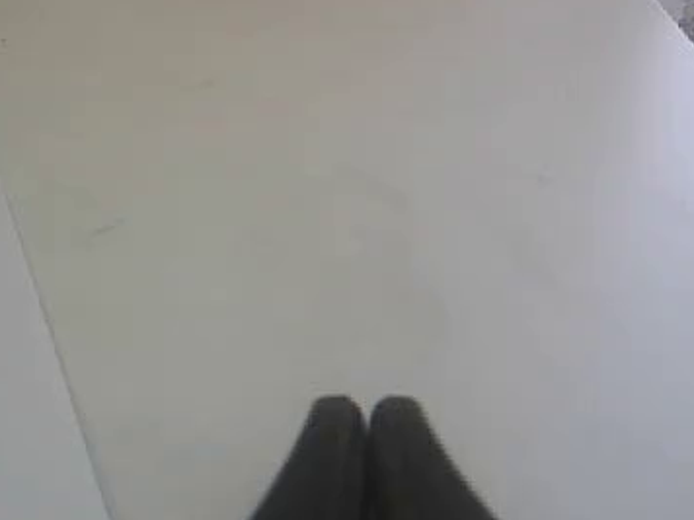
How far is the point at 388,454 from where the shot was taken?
10.0 cm

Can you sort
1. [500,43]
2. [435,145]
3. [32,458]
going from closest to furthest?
[32,458] < [435,145] < [500,43]

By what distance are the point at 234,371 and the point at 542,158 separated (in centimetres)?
18.9

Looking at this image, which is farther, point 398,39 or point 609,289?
point 398,39

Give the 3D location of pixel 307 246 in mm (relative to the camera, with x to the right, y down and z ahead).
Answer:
(-16, -6, 394)

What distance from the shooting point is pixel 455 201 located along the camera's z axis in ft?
1.377

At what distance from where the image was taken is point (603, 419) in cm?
32.6

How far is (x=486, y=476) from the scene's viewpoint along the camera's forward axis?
30.8 centimetres

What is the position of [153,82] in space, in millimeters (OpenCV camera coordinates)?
(-100, -92, 494)

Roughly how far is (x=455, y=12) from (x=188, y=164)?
214mm

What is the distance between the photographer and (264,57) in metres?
0.518

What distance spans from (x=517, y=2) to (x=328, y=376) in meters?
0.328

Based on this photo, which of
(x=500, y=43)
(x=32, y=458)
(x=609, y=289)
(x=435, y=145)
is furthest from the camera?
(x=500, y=43)

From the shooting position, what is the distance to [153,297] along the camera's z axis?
370 mm

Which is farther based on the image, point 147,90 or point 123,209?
point 147,90

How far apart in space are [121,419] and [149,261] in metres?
0.081

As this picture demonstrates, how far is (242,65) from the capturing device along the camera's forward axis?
1.673ft

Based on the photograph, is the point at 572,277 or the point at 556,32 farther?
the point at 556,32

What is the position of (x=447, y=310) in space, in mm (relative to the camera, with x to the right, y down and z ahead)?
(38, 19, 366)

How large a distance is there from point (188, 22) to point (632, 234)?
0.937 ft

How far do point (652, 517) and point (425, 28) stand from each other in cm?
33.2

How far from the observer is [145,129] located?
46.0 centimetres

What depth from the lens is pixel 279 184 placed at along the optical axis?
0.428 m
